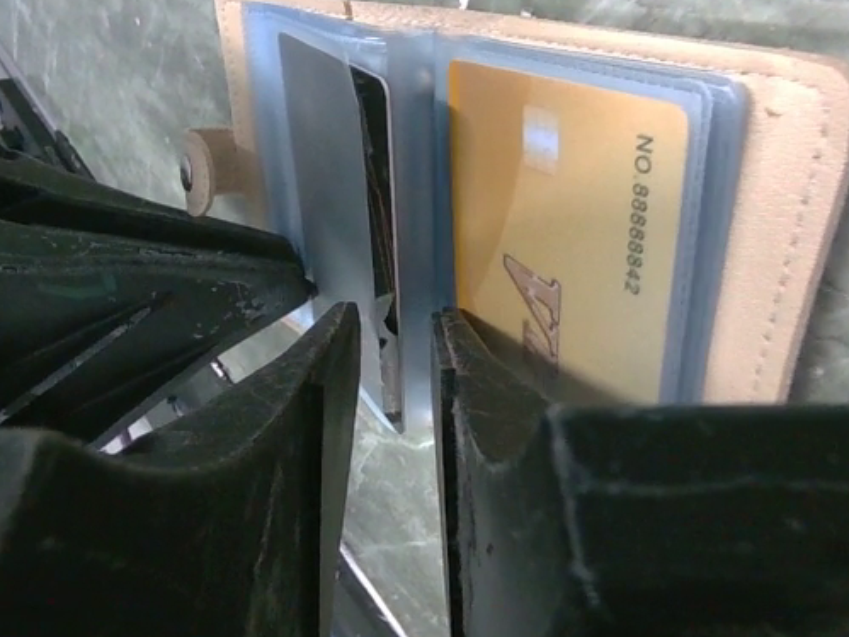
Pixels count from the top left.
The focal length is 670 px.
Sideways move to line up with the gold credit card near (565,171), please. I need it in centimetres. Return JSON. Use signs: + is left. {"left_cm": -2.7}
